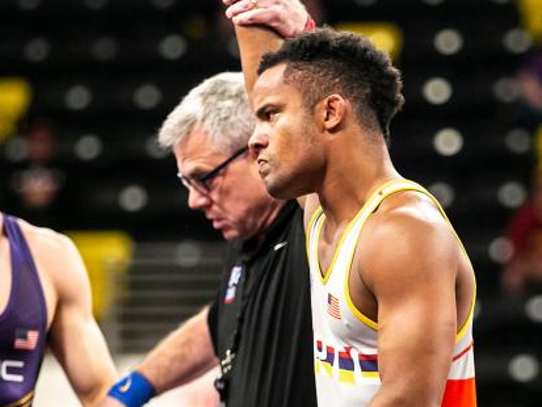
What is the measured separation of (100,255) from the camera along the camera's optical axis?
1266 centimetres

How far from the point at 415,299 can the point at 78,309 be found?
1453 millimetres

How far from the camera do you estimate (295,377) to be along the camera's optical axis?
407 cm

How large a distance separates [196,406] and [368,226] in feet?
26.2

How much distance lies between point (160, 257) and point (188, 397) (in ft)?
5.68

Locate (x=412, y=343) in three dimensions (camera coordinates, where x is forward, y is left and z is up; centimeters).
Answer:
(337, -28, -27)

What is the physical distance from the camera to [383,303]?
3.45 meters

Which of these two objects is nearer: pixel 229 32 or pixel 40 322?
pixel 40 322

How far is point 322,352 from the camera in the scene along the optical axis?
375 centimetres

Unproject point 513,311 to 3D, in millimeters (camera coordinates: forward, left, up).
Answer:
(12171, -1709, -762)

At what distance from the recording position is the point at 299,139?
3.66 m

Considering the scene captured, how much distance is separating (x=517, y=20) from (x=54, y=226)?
16.1 feet

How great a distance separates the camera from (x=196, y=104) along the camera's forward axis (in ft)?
14.5

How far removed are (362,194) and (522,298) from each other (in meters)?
8.81

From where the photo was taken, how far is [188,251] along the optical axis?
12.9 meters

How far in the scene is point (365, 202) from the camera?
365 cm

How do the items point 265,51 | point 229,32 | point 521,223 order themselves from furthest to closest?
point 229,32 > point 521,223 > point 265,51

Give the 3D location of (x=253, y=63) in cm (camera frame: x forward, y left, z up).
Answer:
(414, 4, 33)

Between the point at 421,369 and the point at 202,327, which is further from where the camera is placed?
the point at 202,327

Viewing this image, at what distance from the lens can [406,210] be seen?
3507mm

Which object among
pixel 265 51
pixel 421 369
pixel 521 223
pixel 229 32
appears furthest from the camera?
pixel 229 32

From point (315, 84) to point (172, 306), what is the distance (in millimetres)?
8983

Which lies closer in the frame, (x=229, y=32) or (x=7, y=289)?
(x=7, y=289)
